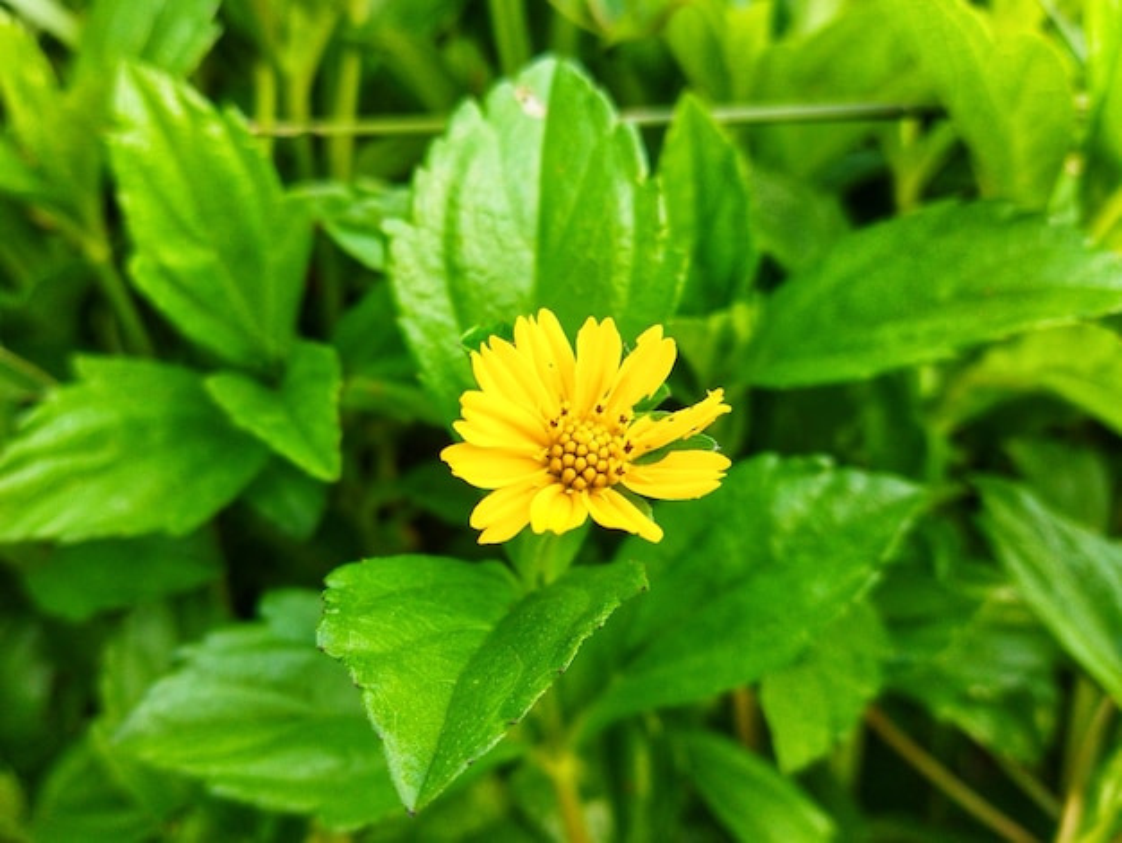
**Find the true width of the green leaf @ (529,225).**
About 3.0 cm across.

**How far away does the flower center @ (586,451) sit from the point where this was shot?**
It's 14.5 cm away.

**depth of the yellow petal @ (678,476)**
Maybe 14.0 cm.

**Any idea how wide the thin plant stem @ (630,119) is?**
Just about 0.2 cm.

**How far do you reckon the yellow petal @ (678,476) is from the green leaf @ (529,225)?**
That's roughly 3.8 cm.

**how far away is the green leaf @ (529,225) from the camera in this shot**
I'd estimate 16.7 cm.

